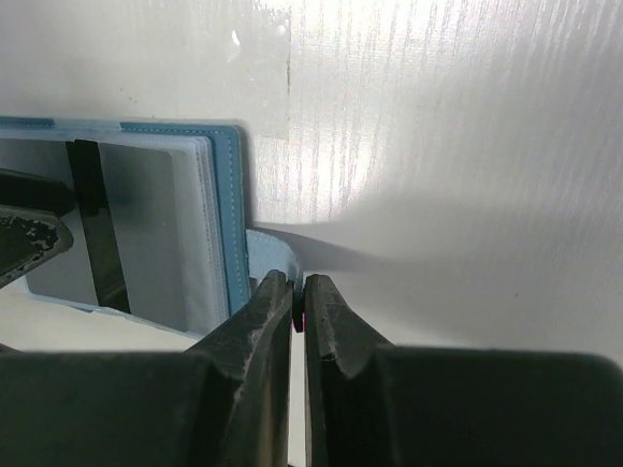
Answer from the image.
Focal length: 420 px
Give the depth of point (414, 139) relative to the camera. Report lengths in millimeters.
140 mm

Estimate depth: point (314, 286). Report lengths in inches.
5.0 in

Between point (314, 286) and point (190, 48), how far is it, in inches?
4.0 in

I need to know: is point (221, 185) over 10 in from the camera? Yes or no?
no

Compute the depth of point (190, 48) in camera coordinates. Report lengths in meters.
0.158 m

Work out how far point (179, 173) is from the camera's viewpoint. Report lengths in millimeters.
168 mm

